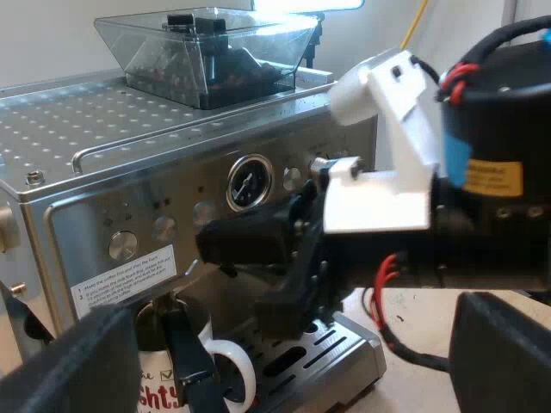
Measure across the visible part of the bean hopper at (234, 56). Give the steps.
Physical size ≈ 17.2 cm
Endpoints: (120, 65), (305, 51)
Size in pixels = sqrt((305 - 120)^2 + (65 - 51)^2) = 186 px
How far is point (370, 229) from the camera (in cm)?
24.7
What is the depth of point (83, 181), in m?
0.294
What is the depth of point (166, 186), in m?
0.332
